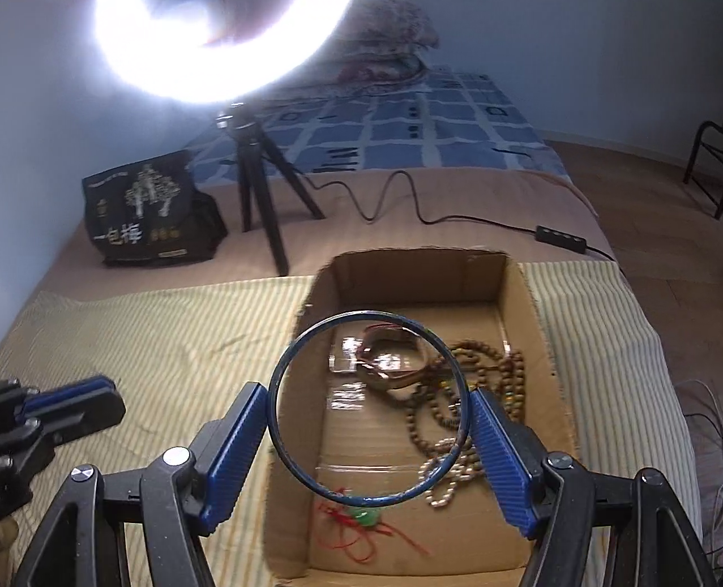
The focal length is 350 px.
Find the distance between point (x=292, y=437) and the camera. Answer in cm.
About 21.3 cm from the camera.
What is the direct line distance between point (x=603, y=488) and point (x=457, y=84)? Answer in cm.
~134.4 cm
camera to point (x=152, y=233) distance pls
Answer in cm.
That's 41.7 cm.
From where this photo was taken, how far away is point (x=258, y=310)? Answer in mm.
360 mm.
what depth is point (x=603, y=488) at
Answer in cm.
Depth: 6.1 cm.
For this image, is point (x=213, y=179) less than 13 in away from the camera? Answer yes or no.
no
